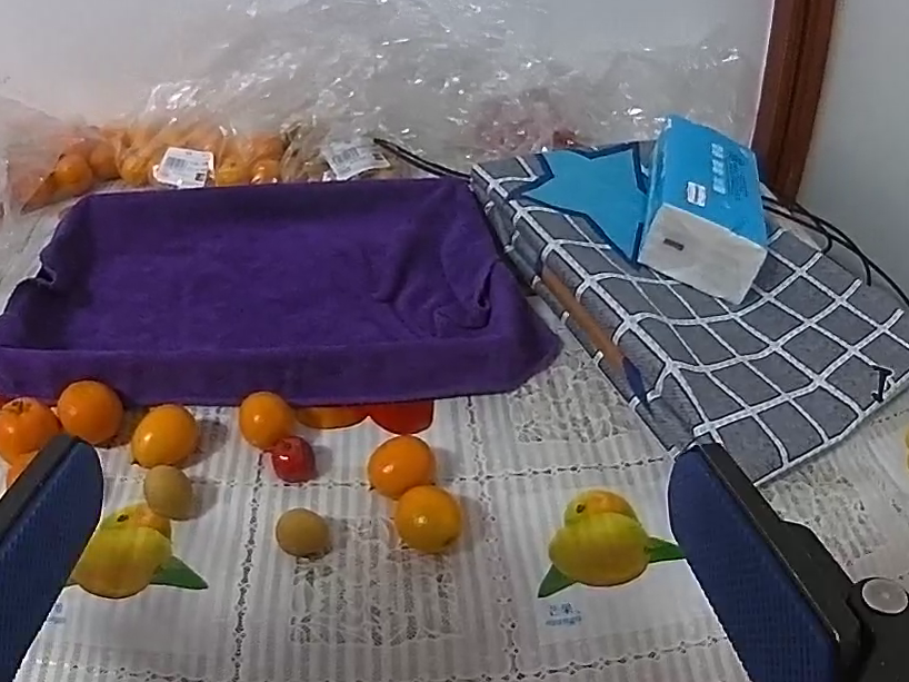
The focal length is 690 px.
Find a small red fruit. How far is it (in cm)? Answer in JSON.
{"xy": [293, 458], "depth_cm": 35.1}
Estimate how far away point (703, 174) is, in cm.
47.0
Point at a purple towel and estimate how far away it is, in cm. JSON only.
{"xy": [343, 293], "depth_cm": 48.9}
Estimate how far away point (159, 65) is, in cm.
67.3
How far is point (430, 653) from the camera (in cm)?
26.8
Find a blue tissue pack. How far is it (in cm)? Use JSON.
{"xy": [701, 213], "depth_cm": 43.3}
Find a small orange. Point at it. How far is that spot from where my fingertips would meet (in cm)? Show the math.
Where the fingertips would meet: pixel (390, 439), depth: about 12.9 cm
Small orange: pixel (405, 464), depth: about 33.9 cm
Ahead = object depth - fingertip depth = 33.9 - 12.9 = 21.0 cm
Right of the fingertips: about 0.9 cm
Down from the fingertips: about 7.3 cm
Total distance = sqrt(ahead^2 + right^2 + down^2) = sqrt(21.0^2 + 0.9^2 + 7.3^2) = 22.3 cm
